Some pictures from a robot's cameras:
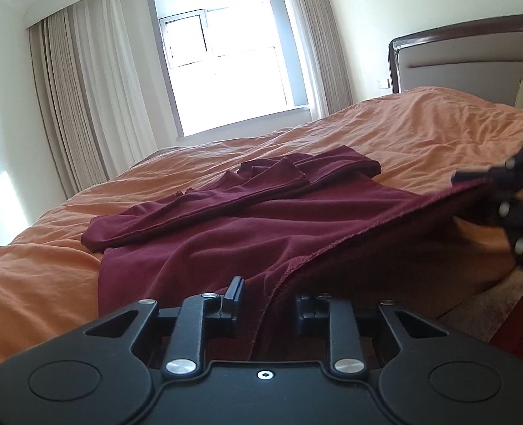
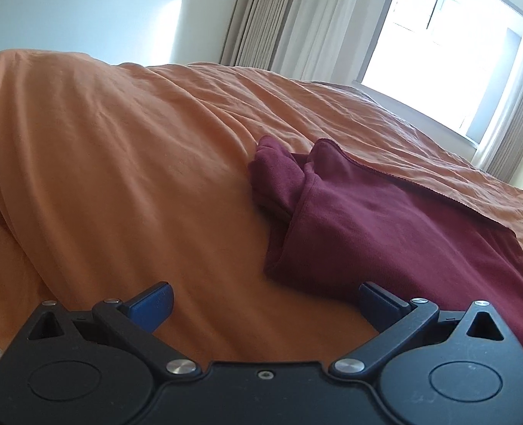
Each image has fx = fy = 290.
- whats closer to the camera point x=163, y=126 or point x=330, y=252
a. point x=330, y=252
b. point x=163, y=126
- a
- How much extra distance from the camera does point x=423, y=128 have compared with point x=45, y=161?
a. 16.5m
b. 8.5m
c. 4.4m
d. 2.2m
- d
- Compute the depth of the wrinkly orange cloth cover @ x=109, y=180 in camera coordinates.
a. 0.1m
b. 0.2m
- b
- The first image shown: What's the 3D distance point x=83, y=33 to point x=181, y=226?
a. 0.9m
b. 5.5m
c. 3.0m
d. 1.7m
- c
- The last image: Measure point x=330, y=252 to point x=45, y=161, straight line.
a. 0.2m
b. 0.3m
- a
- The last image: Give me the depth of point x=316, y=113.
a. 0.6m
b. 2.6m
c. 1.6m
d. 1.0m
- a
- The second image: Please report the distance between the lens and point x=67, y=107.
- 0.2m.
